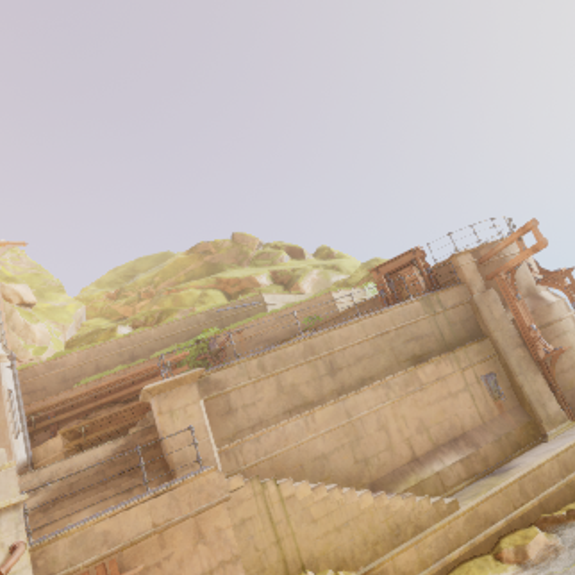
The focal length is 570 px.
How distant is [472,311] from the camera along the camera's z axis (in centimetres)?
2083

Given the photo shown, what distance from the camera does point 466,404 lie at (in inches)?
764

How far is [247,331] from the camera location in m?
26.2

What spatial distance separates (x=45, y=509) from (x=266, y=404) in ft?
18.9

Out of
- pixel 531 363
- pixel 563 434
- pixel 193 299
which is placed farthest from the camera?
pixel 193 299

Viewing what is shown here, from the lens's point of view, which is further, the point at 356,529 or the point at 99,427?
the point at 99,427

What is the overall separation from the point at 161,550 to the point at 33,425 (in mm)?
13046

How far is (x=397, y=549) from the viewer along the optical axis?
14.8 metres

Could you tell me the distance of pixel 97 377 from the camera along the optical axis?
26212 millimetres

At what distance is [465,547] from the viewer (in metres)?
15.0

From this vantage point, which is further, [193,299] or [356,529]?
[193,299]

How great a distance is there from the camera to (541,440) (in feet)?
62.4

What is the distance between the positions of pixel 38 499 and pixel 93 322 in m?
21.7

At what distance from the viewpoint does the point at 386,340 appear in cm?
1968

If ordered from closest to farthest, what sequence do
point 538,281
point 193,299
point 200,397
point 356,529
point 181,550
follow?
point 181,550
point 356,529
point 200,397
point 538,281
point 193,299

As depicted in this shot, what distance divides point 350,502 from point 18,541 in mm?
6862

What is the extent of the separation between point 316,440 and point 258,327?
8.96m

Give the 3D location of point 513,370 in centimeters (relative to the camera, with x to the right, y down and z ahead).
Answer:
(795, 289, 1973)

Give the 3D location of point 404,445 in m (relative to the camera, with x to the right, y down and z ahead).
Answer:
(3.76, 4.77, 18.49)

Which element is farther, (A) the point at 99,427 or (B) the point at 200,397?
(A) the point at 99,427

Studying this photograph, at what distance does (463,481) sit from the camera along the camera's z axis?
59.5 feet

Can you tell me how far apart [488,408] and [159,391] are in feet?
34.5

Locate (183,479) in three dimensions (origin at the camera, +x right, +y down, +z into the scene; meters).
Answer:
(-2.12, 4.09, 14.32)
